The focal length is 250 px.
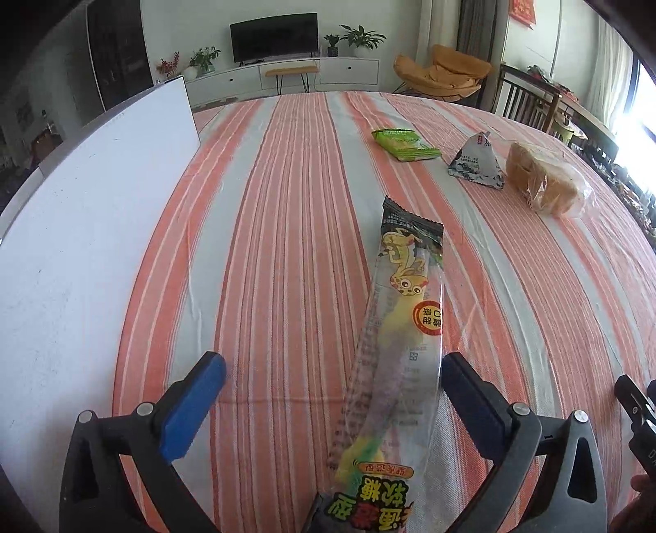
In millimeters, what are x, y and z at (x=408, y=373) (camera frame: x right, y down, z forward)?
(31, 37, 95)

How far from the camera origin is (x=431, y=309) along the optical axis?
10.8 centimetres

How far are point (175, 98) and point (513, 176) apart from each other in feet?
1.19

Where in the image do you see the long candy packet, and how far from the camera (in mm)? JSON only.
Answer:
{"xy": [394, 349], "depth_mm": 101}

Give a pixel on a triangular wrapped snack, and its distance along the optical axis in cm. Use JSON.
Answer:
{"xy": [476, 162], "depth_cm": 19.3}

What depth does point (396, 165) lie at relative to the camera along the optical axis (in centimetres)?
21.1

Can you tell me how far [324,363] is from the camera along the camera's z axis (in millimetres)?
112

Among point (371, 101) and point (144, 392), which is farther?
point (371, 101)

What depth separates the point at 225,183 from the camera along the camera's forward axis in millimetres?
198

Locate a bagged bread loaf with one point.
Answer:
(545, 185)

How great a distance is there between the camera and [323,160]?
0.21 meters

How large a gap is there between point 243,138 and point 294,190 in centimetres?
14.4

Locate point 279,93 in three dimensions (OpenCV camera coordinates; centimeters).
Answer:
(-52.0, -186.0, 195.8)

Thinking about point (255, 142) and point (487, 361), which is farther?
point (255, 142)

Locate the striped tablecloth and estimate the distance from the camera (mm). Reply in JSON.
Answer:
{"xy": [267, 246], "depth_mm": 153}

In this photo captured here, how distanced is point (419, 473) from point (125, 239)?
0.685 feet

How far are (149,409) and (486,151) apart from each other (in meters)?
0.30

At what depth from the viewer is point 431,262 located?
123 millimetres

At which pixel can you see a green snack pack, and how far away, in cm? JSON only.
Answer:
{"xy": [404, 145], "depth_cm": 21.6}

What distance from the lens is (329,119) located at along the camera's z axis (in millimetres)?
282

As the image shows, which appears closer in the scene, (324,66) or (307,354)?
(307,354)

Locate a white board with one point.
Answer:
[82, 230]

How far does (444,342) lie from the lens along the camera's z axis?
117mm
